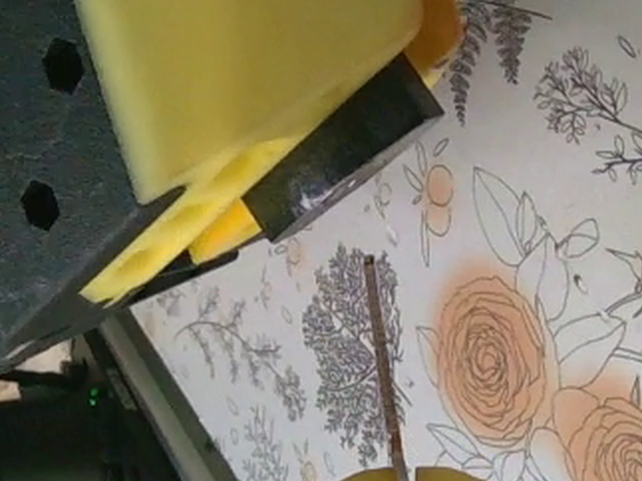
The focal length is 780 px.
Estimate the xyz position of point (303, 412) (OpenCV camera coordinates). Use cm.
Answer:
(-0.5, 5.6, 25.7)

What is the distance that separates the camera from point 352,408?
23.0 cm

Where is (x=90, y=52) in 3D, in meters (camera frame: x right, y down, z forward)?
(-0.024, -0.020, 0.084)

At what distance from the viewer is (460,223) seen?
0.183 metres

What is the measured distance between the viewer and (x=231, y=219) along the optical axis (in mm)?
122

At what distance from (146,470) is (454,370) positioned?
0.786 ft

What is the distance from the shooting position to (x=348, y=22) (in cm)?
8.8

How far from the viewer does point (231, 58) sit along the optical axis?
0.085 meters

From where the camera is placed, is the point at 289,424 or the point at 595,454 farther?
the point at 289,424

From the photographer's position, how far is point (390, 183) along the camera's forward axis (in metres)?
0.208

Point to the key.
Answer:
(386, 364)

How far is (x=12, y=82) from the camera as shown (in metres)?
0.090

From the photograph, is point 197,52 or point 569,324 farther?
point 569,324

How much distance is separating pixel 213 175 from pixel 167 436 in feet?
1.022

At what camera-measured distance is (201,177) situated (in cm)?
8.8

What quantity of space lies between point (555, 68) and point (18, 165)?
106 mm

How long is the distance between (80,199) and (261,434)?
21.1cm
